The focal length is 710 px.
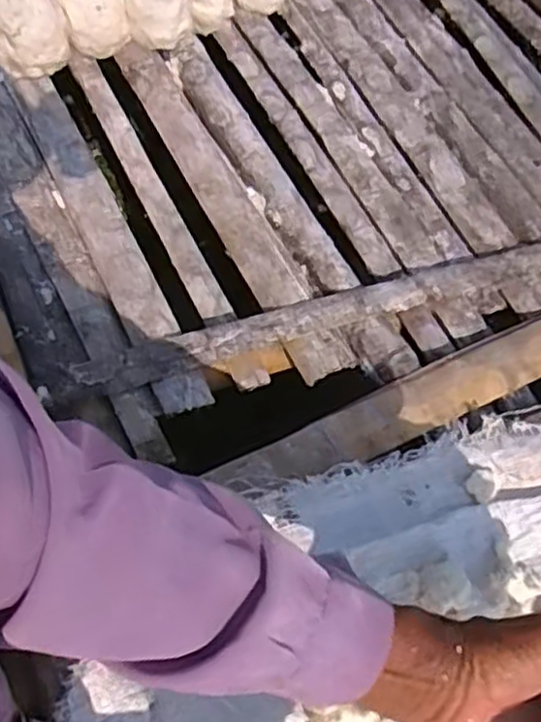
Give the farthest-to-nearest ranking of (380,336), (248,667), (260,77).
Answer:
(260,77) → (380,336) → (248,667)

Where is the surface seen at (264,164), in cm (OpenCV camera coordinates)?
(-0.8, -21.6, 75.9)

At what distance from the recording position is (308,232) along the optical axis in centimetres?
73.8

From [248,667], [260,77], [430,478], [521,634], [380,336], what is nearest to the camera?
[248,667]

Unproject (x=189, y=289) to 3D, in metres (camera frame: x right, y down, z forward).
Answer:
(-0.083, -0.074, 0.704)

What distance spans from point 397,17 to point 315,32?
122 mm

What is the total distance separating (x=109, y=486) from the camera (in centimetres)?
34.1

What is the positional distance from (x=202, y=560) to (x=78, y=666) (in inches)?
7.63

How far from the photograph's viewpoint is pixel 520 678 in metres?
0.405

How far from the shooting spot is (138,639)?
1.159 feet

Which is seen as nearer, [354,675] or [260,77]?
[354,675]

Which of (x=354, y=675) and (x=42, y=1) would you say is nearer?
(x=354, y=675)

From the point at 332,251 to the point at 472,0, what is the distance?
0.489 m

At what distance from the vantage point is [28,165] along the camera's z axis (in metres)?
0.689

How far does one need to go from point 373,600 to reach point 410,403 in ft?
0.979

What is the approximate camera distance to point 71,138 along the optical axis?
711 mm

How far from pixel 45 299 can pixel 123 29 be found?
340 millimetres

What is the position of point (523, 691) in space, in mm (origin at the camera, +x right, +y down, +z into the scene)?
(124, 164, 404)

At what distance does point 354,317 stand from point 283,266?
0.279ft

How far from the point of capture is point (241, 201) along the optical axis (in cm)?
73.7

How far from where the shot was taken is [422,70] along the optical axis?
883mm

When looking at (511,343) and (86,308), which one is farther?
(511,343)

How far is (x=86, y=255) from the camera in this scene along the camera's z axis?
0.678 meters
